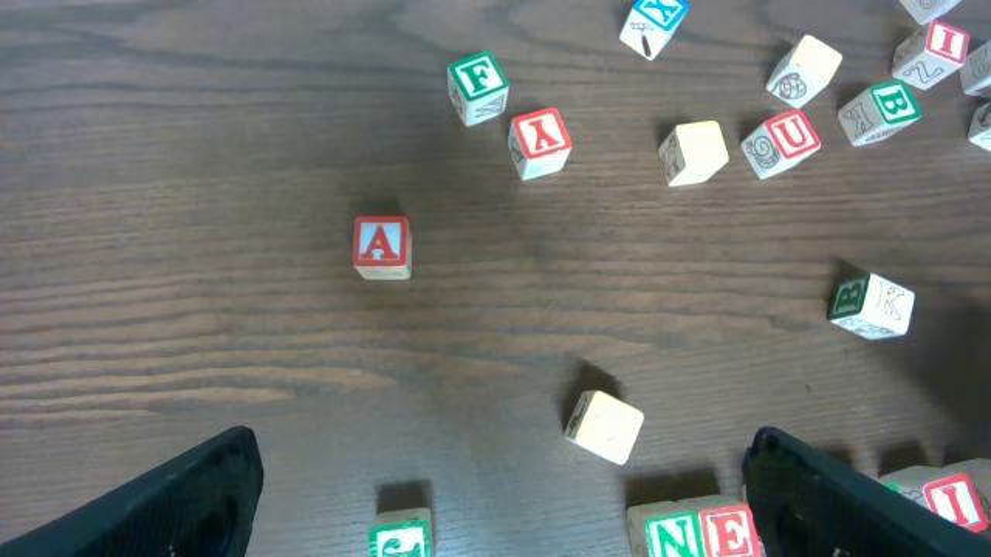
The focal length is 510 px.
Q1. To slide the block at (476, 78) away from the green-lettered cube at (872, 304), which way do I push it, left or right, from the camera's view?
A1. left

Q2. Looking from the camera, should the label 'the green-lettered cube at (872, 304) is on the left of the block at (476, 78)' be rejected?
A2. yes

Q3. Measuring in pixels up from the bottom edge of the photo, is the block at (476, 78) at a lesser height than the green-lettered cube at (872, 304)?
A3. no

